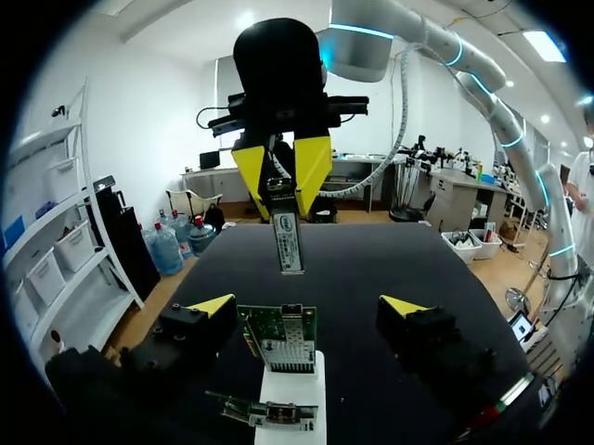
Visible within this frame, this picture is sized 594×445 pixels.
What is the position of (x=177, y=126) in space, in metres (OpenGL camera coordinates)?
(-1.775, 1.386, -2.004)

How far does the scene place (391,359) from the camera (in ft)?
0.692

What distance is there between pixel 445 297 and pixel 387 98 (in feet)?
9.739

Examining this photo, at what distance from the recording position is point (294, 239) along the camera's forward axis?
121 mm

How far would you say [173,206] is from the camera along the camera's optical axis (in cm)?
180.8

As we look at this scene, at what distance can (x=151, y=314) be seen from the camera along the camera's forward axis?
100.5cm

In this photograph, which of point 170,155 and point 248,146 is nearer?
point 248,146

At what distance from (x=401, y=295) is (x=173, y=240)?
5.773 ft

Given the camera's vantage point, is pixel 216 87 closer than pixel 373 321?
No

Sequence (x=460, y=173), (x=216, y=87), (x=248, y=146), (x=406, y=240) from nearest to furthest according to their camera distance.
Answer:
(x=248, y=146)
(x=406, y=240)
(x=460, y=173)
(x=216, y=87)

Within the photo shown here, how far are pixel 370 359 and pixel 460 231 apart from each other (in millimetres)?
2008

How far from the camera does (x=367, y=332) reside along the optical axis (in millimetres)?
261

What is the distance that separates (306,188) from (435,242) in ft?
1.723

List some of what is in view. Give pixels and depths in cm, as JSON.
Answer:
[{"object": "optical module", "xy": [288, 243], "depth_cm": 12.3}, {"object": "network card", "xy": [282, 336], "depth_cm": 15.2}]

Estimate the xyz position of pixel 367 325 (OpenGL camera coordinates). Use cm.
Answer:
(9.7, -15.8, -27.3)

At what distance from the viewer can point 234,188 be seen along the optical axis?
306.6cm

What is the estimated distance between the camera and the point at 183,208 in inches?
69.05

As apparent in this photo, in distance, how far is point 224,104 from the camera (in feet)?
7.993
